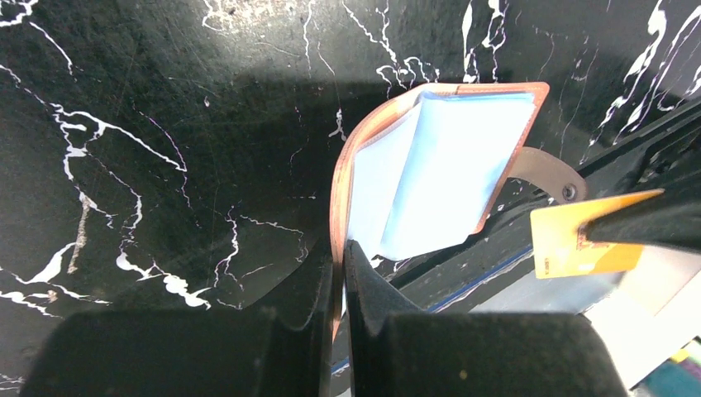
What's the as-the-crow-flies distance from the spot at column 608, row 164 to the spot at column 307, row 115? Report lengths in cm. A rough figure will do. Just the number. 31
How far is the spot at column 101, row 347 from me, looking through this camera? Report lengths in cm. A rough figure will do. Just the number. 3
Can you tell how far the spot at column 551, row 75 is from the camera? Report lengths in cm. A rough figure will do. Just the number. 20
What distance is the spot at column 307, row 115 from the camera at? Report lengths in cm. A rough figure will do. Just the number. 14
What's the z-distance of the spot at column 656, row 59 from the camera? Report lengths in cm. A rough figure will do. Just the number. 24
